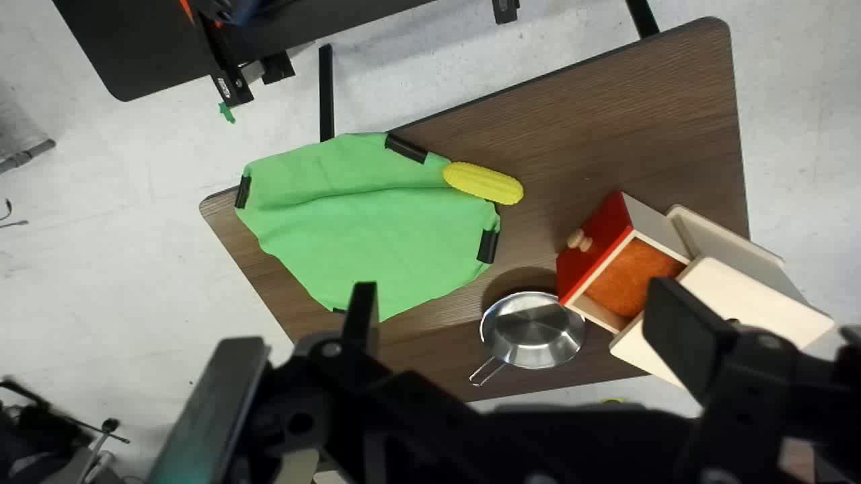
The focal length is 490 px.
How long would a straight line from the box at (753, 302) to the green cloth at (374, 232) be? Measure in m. approx. 0.411 m
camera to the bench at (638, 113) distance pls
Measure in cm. approx. 50.5 cm
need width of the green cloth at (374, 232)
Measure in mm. approx. 328 mm
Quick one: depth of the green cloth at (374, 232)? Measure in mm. approx. 632 mm
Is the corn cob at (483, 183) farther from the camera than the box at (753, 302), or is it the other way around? the corn cob
